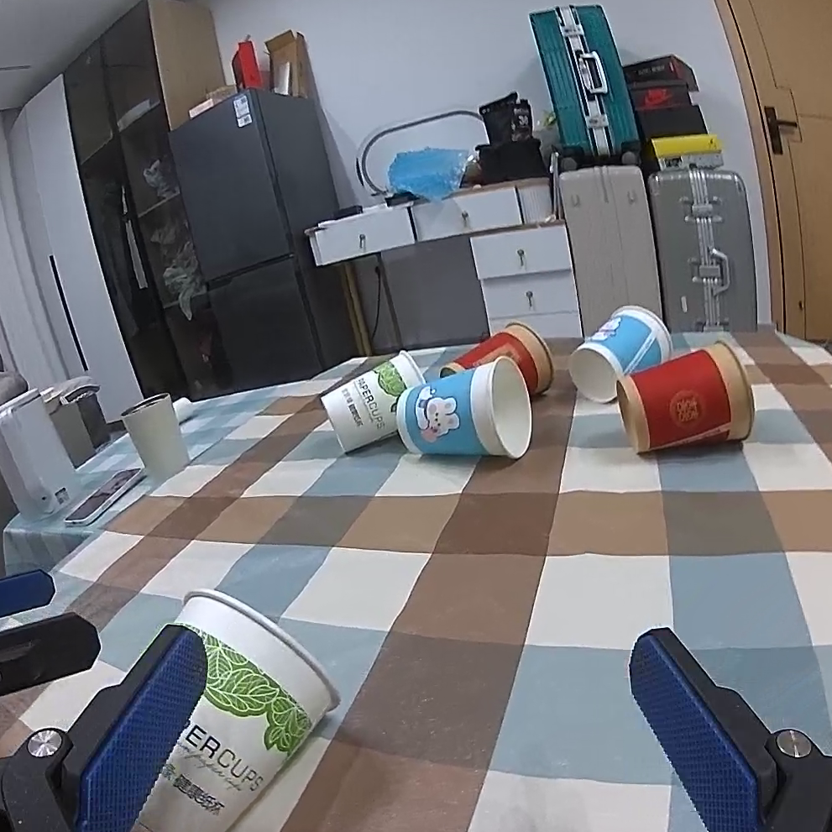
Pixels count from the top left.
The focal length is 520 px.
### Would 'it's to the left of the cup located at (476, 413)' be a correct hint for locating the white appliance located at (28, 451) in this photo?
yes

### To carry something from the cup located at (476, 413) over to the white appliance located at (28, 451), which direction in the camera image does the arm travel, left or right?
left

